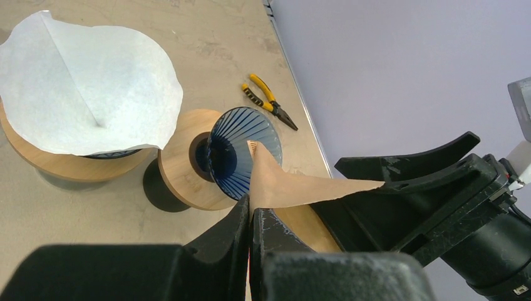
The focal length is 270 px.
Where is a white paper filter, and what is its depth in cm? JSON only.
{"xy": [91, 90], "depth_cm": 22.5}
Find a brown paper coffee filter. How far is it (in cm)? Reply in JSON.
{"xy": [305, 194], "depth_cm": 16.1}
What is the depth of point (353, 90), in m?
0.635
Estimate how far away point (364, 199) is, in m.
0.182
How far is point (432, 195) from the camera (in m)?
0.158
